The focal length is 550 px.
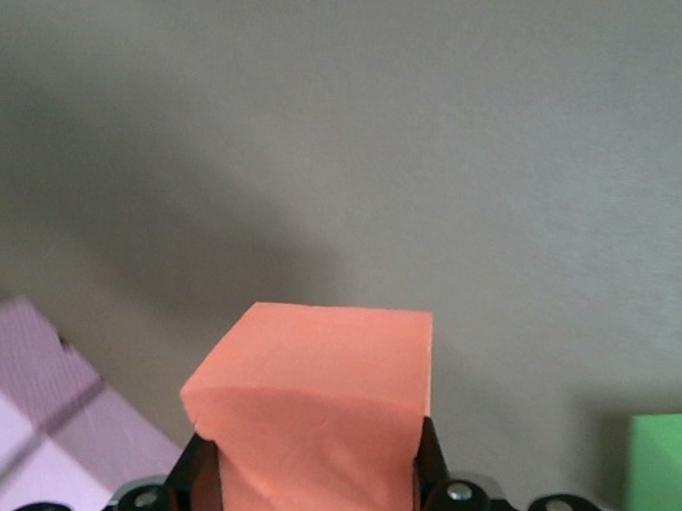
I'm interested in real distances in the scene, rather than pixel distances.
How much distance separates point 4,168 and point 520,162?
10.41 inches

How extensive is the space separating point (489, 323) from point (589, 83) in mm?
126

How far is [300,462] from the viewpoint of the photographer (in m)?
0.135

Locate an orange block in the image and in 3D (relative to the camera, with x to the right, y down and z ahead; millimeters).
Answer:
[316, 445], at (-6, 46, 133)

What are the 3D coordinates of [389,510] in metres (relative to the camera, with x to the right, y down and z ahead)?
(0.012, 0.062, 0.134)

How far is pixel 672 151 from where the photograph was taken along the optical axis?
256 millimetres

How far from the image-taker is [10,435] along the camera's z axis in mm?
244

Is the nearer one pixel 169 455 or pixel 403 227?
pixel 403 227

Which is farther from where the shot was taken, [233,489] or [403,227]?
[403,227]

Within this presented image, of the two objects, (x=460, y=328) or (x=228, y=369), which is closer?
(x=228, y=369)

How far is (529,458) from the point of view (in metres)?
0.291

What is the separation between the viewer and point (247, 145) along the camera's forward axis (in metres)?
0.272

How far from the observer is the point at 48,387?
10.52 inches

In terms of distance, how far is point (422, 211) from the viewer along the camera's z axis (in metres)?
0.271

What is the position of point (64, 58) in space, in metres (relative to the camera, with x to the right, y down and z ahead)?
(-0.139, -0.099, 0.272)

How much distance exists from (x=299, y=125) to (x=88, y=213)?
4.74 inches

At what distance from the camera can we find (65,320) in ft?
0.978
